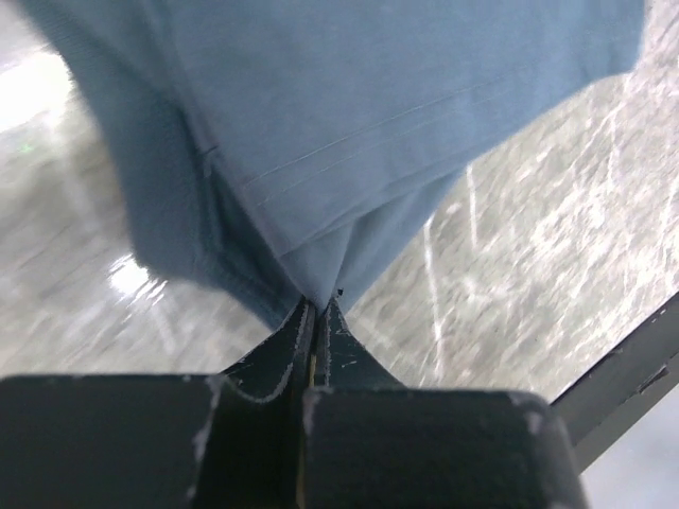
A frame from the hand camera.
**Question:** am i right that the point at (529, 147) is further from camera than the point at (122, 310)
Answer in JSON.
**Answer:** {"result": true}

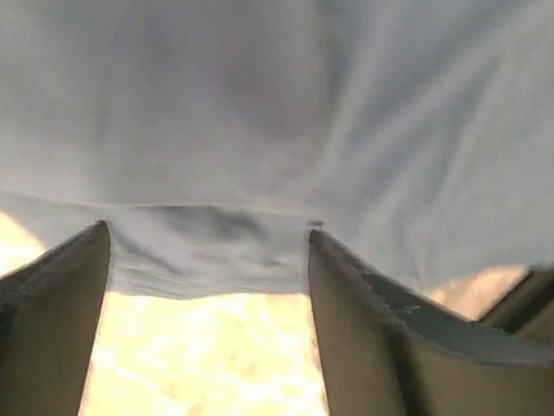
**Question:** am i right that the point at (378, 393) is further from camera than the point at (544, 278)
Answer in JSON.
**Answer:** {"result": false}

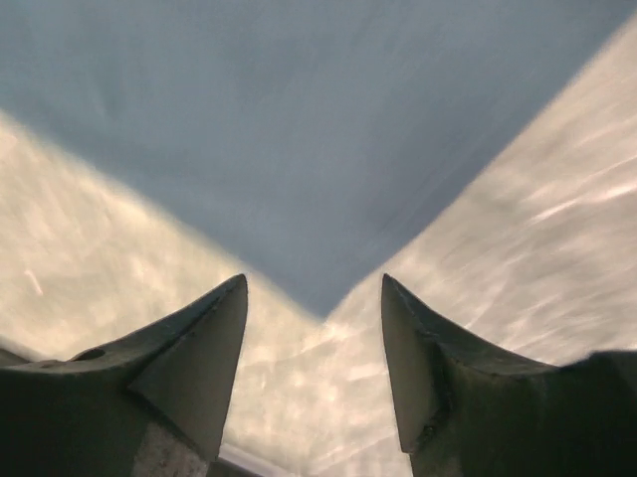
**Question:** am i right that the point at (314, 281) is further from camera than the point at (383, 135)
Answer in JSON.
**Answer:** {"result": true}

